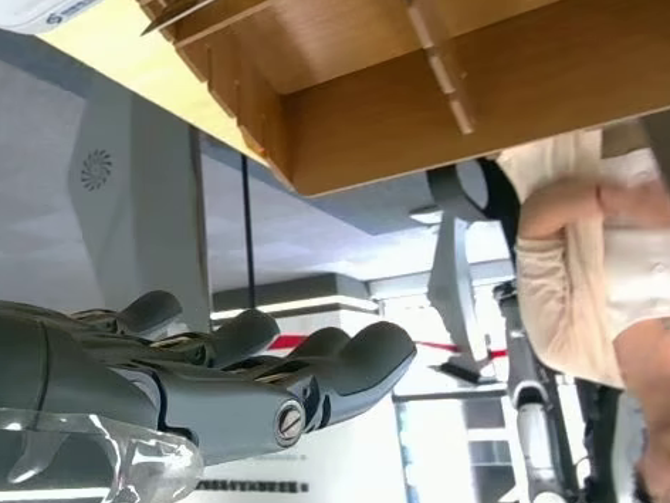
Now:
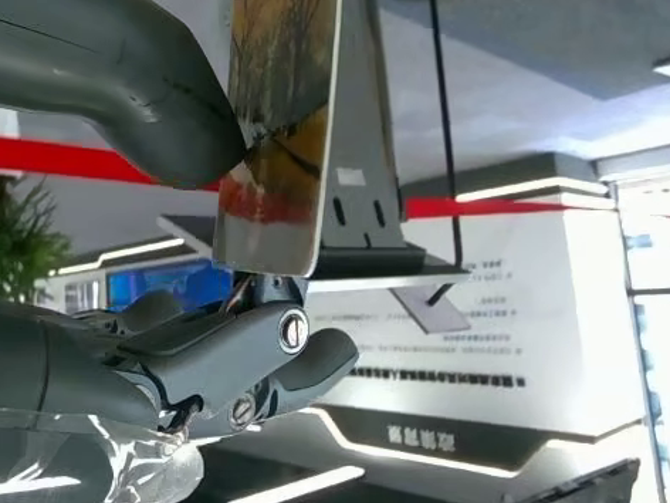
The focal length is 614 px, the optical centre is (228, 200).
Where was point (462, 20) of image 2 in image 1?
[264, 167]
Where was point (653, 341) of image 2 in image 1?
[411, 440]
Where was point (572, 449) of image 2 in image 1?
out of view
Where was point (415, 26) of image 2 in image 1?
[227, 168]
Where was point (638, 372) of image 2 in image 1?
[400, 467]
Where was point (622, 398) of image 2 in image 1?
[389, 498]
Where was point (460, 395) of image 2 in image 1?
out of view
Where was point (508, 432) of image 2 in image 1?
out of view
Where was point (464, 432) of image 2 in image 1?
out of view
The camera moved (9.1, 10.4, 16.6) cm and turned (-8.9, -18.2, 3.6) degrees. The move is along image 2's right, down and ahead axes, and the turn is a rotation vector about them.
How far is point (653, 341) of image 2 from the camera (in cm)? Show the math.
Same point in image 1: (411, 440)
Lens distortion: small
Corrected for the turn = (411, 440) rotated by (8.9, 18.2, -3.6) degrees = (653, 345)
Disparity in y = 345 - 341 = 4 px, too small to triangulate
Depth by eye ≈ 534.9 cm
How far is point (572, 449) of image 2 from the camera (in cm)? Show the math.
Same point in image 1: out of view, so can't triangulate
Depth by eye ≈ 468.1 cm
